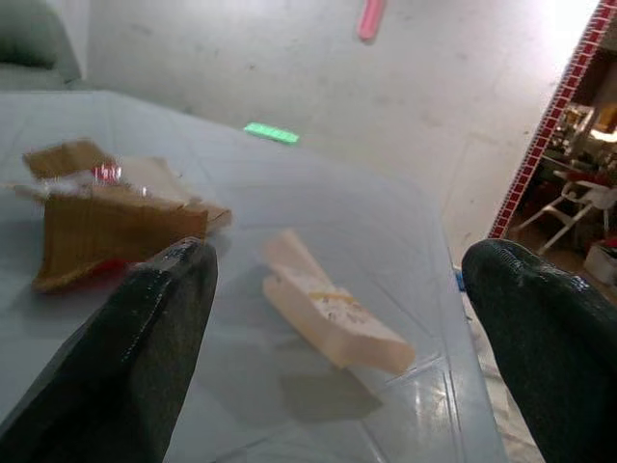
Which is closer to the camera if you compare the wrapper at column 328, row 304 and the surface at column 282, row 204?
wrapper at column 328, row 304
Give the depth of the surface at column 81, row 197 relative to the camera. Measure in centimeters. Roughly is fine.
27
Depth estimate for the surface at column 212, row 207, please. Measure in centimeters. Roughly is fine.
37
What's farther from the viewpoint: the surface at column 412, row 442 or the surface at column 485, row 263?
surface at column 412, row 442
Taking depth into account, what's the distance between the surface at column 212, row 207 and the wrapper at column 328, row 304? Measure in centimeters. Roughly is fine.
17
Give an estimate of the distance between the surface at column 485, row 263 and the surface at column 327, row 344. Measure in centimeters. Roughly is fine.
18
